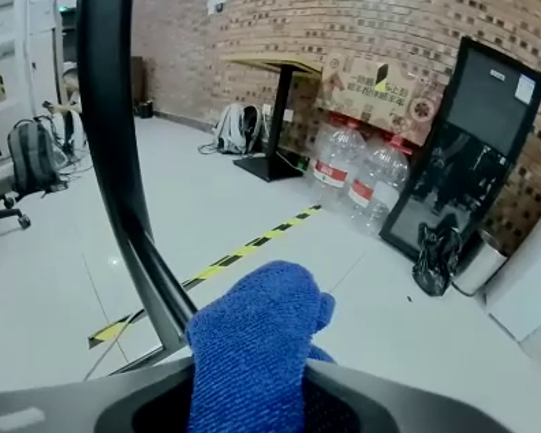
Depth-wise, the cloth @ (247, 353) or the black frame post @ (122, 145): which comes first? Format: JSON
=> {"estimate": "cloth"}
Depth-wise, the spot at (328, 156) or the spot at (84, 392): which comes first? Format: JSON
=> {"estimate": "spot at (84, 392)"}
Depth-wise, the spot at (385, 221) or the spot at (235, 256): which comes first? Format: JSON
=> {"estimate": "spot at (235, 256)"}
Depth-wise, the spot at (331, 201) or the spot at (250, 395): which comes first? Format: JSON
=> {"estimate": "spot at (250, 395)"}
